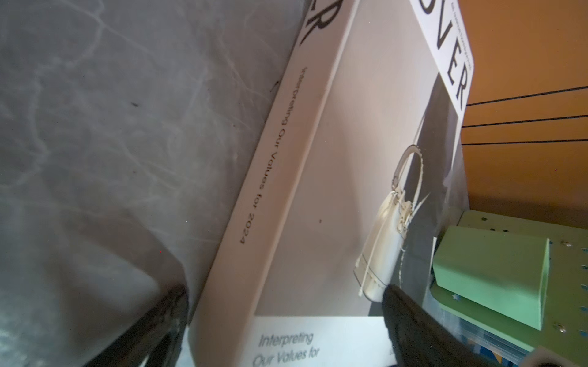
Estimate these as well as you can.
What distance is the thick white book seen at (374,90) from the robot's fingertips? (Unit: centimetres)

10.6 cm

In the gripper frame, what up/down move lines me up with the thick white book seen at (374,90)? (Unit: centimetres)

up by 7.9 cm

